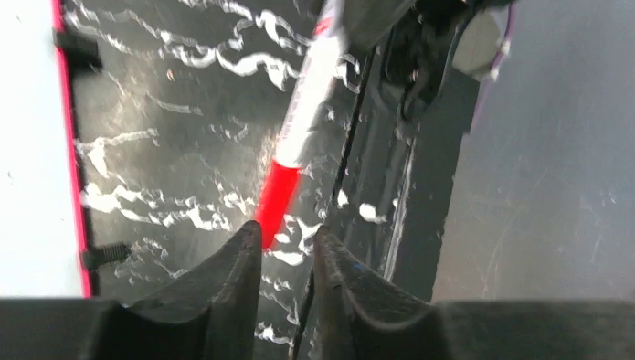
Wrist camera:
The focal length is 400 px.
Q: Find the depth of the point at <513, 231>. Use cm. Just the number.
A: 43.4
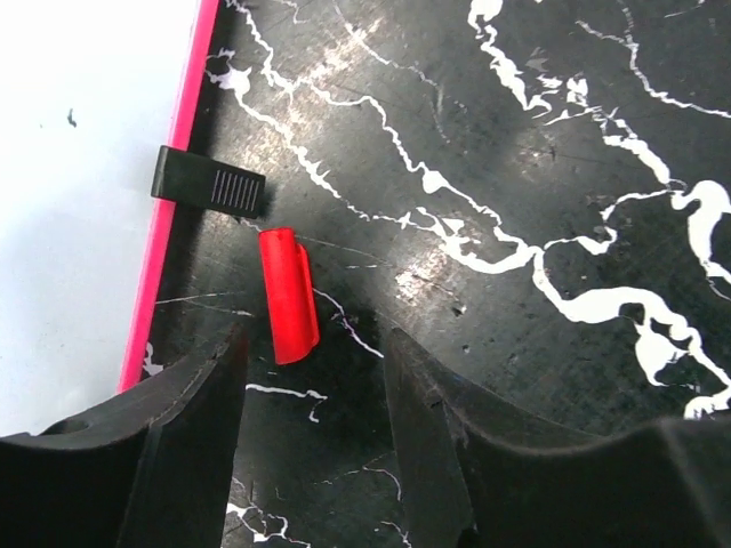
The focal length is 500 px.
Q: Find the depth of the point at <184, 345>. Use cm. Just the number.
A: 15.9
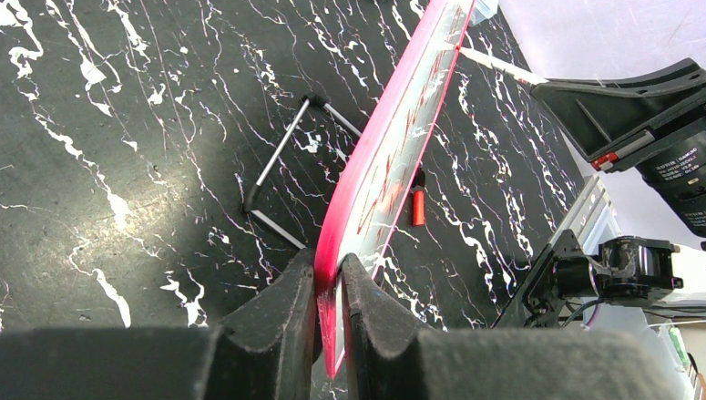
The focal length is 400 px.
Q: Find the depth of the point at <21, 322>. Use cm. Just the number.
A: 23.6
